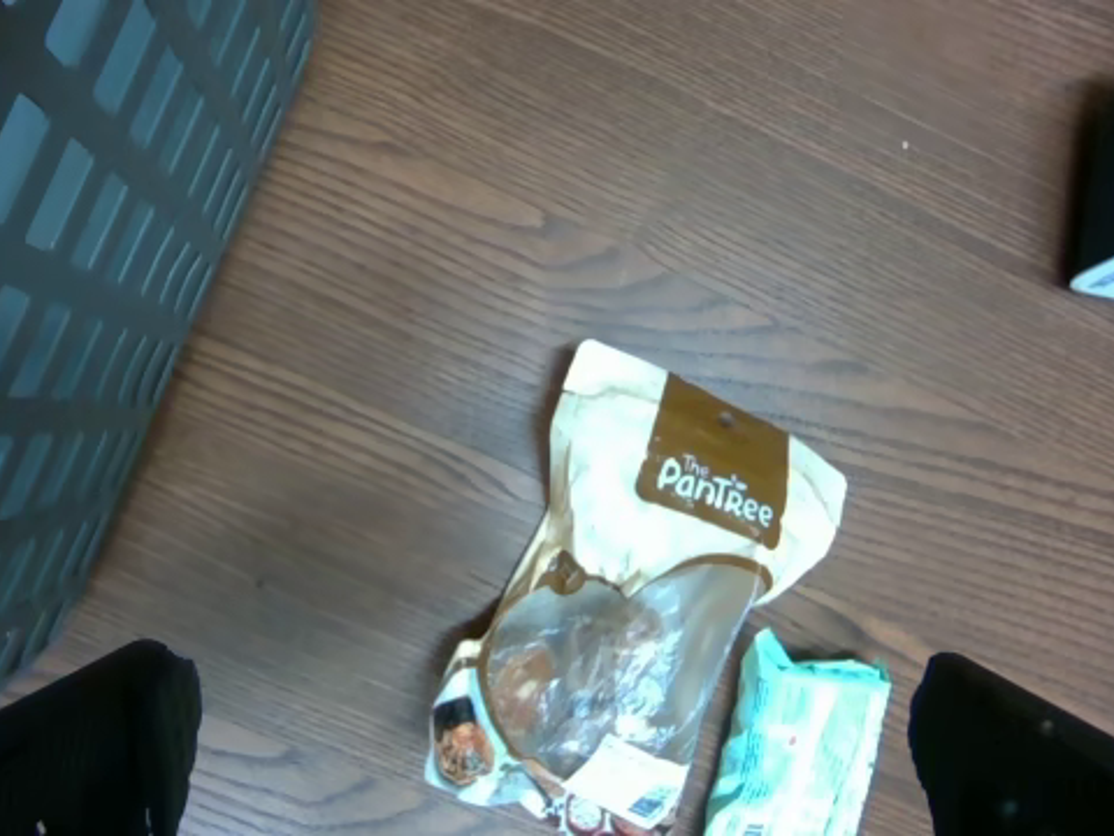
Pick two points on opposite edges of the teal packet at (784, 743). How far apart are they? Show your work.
True size ≈ 7.2 cm
Edges: (731, 730), (873, 765)
Size in pixels = √((873 − 731)² + (765 − 730)²) = 146 px
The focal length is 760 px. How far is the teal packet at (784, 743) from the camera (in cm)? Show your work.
Distance from the camera = focal length × true size ÷ size in pixels = 760 × 7.2 ÷ 146 = 37.5 cm
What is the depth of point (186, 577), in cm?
34.8
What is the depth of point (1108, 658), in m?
0.410
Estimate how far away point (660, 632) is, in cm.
33.2
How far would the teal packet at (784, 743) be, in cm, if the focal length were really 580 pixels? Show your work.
Distance from the camera = focal length × true size ÷ size in pixels = 580 × 7.2 ÷ 146 = 28.6 cm
